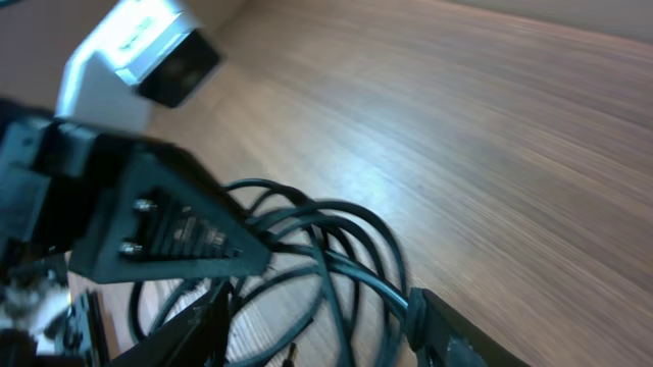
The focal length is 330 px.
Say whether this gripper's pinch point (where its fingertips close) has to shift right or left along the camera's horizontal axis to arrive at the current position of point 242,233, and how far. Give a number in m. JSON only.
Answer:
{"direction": "left", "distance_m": 0.037}

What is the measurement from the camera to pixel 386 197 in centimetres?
39.4

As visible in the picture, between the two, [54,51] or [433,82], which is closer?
[433,82]

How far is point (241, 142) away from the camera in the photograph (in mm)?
567

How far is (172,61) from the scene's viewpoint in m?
0.150

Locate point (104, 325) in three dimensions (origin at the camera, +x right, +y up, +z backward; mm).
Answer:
(-336, -220, -505)

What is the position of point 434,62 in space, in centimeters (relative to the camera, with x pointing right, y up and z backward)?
(15.5, 16.8, -46.1)

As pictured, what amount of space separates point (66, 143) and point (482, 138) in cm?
37.7

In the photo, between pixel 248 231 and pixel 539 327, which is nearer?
pixel 248 231

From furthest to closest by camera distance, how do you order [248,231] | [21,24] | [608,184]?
[21,24] > [608,184] > [248,231]

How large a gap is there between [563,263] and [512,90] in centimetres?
20.6

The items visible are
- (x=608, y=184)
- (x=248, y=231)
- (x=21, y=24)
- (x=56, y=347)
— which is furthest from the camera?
(x=21, y=24)

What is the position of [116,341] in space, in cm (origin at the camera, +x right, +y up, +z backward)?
(-30.1, -23.1, -47.8)

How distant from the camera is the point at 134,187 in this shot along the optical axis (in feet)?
0.463

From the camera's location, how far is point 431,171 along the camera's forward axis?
1.261 ft

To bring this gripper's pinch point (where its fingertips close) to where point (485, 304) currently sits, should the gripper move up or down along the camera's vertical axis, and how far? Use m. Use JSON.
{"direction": "down", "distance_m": 0.076}

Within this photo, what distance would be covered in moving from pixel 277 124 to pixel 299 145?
72mm

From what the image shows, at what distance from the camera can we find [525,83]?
38.4 cm

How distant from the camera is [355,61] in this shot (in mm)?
535

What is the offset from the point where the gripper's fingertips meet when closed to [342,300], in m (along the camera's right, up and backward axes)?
(0.021, -0.091, -0.260)

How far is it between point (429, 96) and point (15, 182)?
0.421 metres

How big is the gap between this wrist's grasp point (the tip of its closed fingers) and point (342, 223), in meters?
0.071

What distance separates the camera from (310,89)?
0.553 m

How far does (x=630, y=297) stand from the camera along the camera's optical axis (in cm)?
25.8

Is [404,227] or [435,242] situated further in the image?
[404,227]

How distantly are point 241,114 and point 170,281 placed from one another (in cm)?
30.6

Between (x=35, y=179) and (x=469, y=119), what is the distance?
399mm
